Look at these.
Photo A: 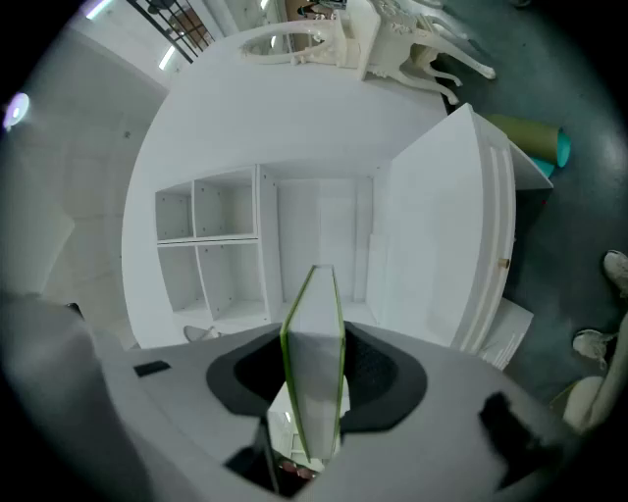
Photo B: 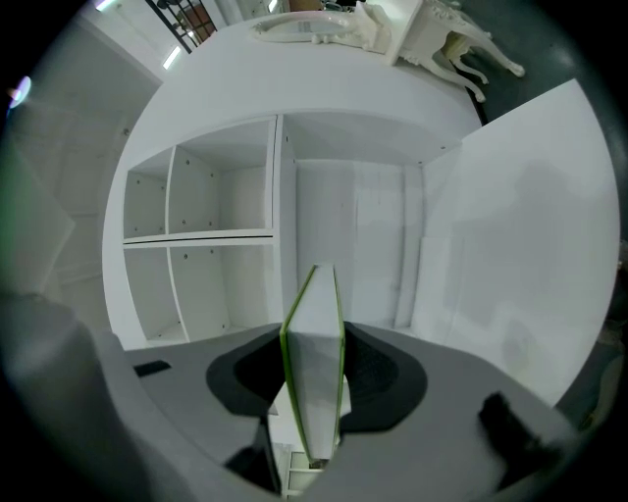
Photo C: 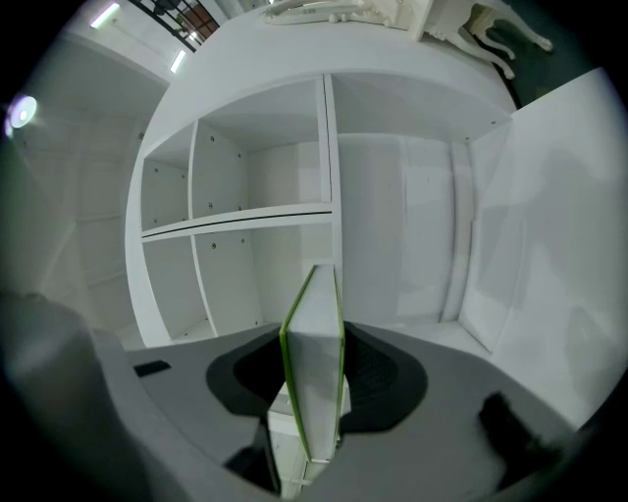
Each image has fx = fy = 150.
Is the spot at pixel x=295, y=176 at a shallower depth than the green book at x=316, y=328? no
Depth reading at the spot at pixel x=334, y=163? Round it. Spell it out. twenty-two centimetres
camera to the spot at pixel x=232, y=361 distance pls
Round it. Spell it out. five centimetres
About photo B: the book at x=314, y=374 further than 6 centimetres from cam yes
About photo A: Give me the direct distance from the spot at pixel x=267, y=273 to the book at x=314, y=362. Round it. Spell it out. fifty-eight centimetres
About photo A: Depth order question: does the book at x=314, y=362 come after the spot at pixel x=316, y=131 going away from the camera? no
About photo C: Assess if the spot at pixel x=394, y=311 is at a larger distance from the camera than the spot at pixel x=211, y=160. yes
